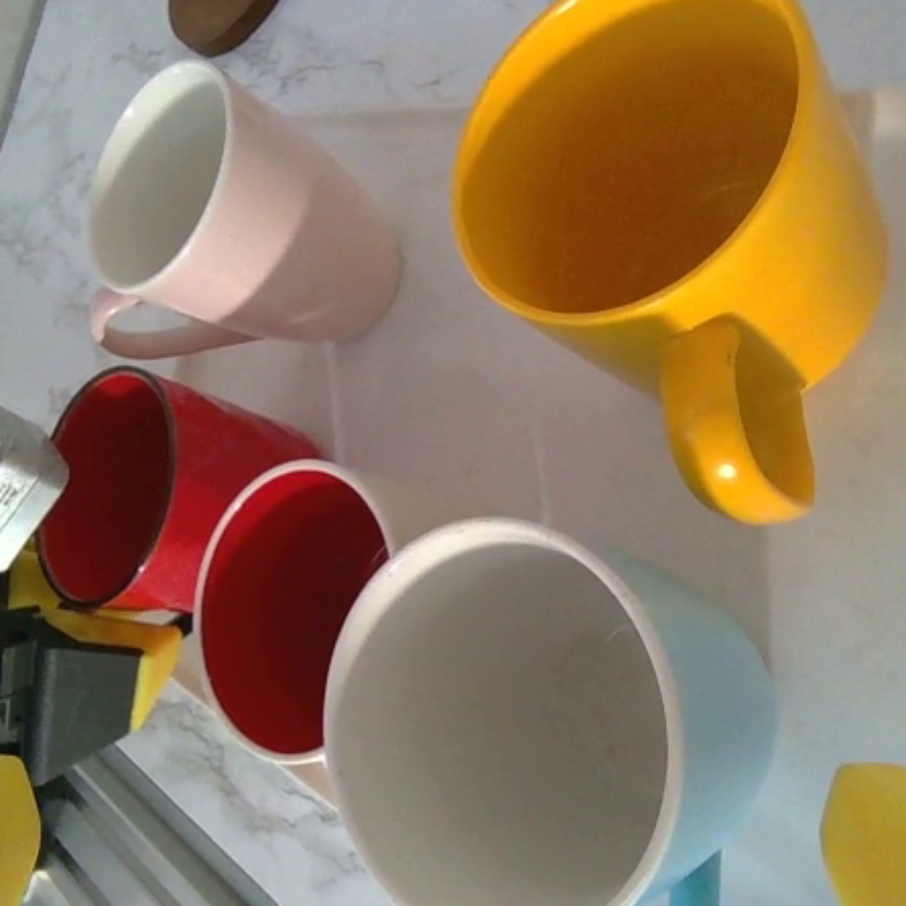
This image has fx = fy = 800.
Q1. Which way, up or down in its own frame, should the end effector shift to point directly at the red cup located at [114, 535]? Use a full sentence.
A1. For pointing at the red cup located at [114, 535], the required vertical shift in the end effector's frame is down.

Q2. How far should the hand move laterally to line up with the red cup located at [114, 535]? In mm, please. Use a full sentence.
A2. For the fingers to line up with the red cup located at [114, 535], the hand should shift 122 millimeters left.

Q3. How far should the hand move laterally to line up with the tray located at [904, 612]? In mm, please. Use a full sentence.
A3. For the fingers to line up with the tray located at [904, 612], the hand should shift 122 millimeters right.

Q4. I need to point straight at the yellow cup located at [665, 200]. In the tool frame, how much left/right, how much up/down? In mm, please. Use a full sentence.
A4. The in-plane displacement from the gripper axis to the yellow cup located at [665, 200] amounts to 71 millimeters right and 51 millimeters up.

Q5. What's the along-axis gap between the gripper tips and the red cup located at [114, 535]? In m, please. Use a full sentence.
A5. The forward distance from the fingertips along the approach axis to the red cup located at [114, 535] is 0.201 meters.

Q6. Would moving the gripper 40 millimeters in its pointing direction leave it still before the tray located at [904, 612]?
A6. yes

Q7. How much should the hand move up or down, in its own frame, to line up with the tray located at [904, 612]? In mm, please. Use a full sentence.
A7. The up/down offset of the tray located at [904, 612] from the tool axis, in the tool frame, is 41 millimeters down.

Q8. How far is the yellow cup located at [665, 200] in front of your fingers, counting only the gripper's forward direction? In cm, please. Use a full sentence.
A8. The forward offset of the yellow cup located at [665, 200] from the gripper's fingertips along the approach axis is 19.0 centimeters.

